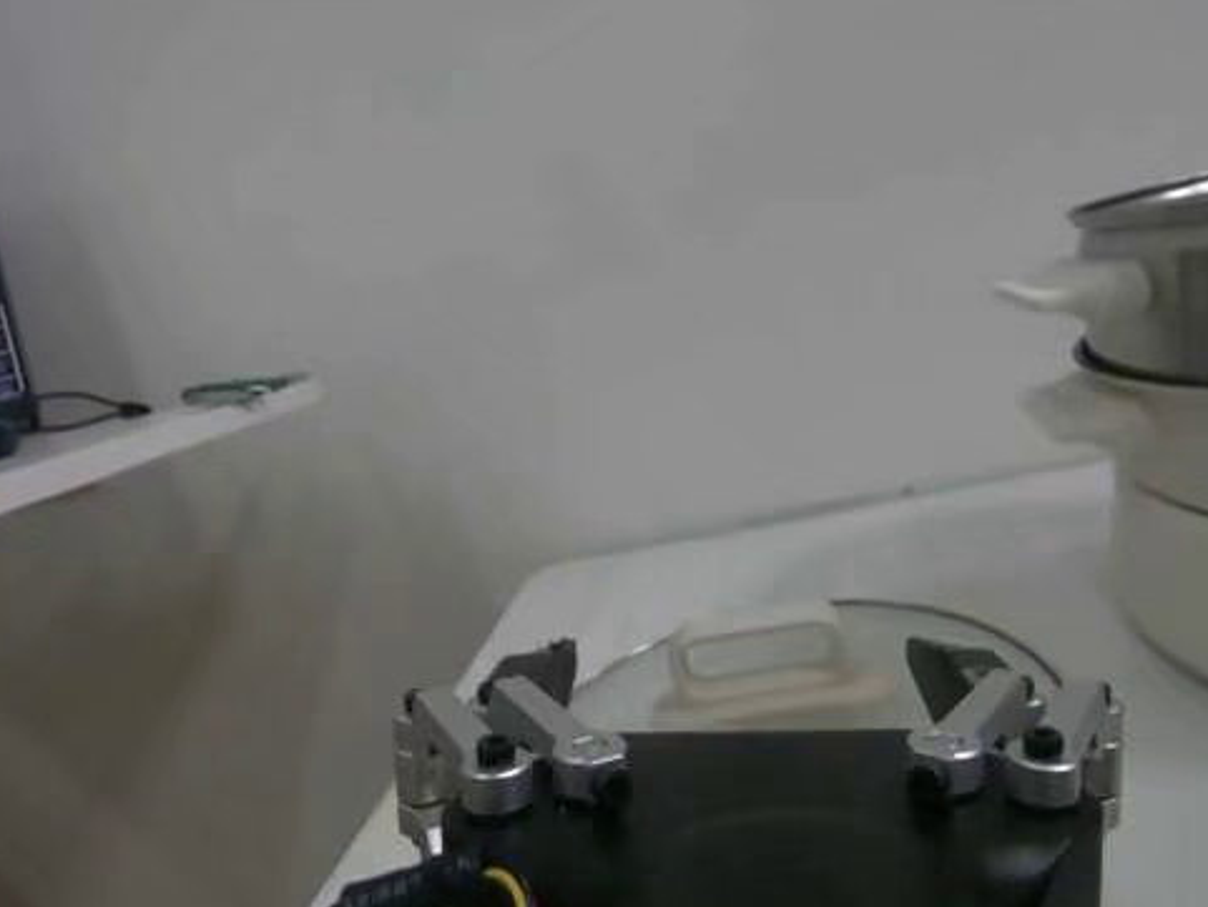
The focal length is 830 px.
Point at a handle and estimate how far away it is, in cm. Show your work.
Location: (1098, 290)
Opposite edges: (998, 291), (1148, 291)
Apparent size = 1148 - 998 = 150 px
Real size ≈ 6.7 cm
Distance from the camera = focal length · real size / apparent size = 830 · 6.7 / 150 = 37.1 cm
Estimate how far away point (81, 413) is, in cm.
75.6
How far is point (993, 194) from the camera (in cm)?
65.3
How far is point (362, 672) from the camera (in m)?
0.827
